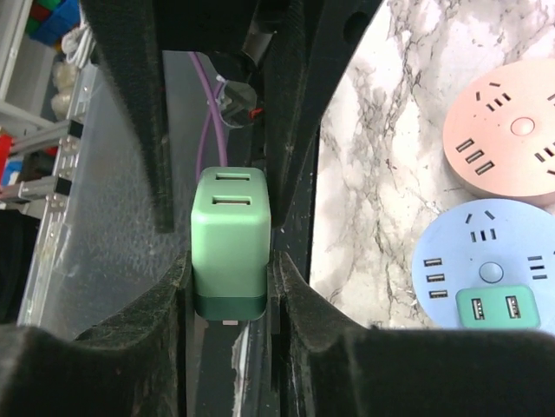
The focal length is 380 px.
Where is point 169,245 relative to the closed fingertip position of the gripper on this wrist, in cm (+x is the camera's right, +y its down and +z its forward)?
(-12.8, 3.0, 34.6)

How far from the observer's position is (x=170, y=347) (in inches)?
2.90

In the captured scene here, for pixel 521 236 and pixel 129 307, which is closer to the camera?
pixel 129 307

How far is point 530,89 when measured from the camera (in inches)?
11.37

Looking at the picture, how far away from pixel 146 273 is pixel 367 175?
1.056 ft

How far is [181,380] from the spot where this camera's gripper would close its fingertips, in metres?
0.066

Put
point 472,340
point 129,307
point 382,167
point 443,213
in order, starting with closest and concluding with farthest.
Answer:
1. point 472,340
2. point 129,307
3. point 443,213
4. point 382,167

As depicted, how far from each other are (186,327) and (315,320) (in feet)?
0.110

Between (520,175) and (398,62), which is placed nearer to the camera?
(520,175)

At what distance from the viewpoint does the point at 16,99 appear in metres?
1.990

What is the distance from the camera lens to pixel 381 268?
342mm

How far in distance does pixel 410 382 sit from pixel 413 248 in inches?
12.54

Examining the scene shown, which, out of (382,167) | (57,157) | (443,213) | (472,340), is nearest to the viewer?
(472,340)

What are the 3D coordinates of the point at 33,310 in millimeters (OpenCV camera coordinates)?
(-439, 183, 641)

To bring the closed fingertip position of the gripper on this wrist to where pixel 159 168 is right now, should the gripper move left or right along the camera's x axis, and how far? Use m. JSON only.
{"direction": "left", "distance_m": 0.023}

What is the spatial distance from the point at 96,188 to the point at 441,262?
55.9cm

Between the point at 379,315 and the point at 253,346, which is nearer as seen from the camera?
the point at 379,315

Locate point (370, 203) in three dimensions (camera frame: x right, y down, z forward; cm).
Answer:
(8.8, -0.4, 36.3)

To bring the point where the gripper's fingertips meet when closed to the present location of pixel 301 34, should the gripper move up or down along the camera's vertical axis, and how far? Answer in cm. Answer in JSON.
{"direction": "up", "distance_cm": 7.2}

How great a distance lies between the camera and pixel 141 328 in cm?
7.2

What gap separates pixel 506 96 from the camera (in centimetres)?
29.7

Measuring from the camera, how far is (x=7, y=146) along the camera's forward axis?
0.833 m

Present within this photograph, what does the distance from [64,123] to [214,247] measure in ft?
2.402

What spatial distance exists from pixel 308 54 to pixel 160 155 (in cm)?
5.5

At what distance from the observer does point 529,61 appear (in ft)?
0.965

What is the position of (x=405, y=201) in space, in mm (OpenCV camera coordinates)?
(114, -6, 346)

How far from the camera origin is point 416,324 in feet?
1.035
